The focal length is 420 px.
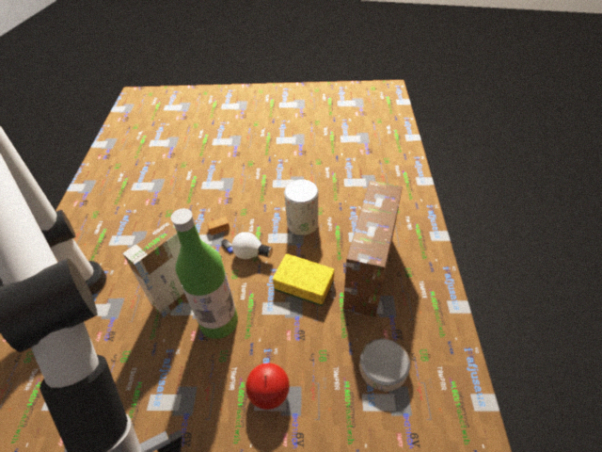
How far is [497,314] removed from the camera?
1.524 m

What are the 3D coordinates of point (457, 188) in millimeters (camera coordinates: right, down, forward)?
(723, -172, 1961)

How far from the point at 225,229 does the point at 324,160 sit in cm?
34.6

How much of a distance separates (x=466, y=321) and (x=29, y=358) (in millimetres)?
831

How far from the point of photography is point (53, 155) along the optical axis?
7.339 feet

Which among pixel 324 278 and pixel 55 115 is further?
pixel 55 115

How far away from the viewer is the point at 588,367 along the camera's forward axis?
138.2cm

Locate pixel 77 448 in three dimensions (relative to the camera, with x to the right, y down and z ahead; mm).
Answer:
(-201, 200, 381)

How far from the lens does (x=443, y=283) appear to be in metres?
0.877

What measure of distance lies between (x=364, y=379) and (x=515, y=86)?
7.879ft

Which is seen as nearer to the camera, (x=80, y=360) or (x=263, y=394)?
(x=80, y=360)

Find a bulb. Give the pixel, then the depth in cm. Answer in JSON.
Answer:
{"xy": [249, 247], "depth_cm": 90.0}

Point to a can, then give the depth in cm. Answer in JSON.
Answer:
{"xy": [384, 364], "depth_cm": 73.0}

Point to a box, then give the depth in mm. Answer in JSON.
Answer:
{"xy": [158, 268], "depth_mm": 766}

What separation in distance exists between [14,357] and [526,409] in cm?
136.6

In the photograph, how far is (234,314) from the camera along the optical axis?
31.74 inches

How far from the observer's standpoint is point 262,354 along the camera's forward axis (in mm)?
787

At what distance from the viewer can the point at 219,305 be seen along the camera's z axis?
0.739 m

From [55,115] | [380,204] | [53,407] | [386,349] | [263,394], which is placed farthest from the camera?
[55,115]

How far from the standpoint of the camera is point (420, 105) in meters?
2.425
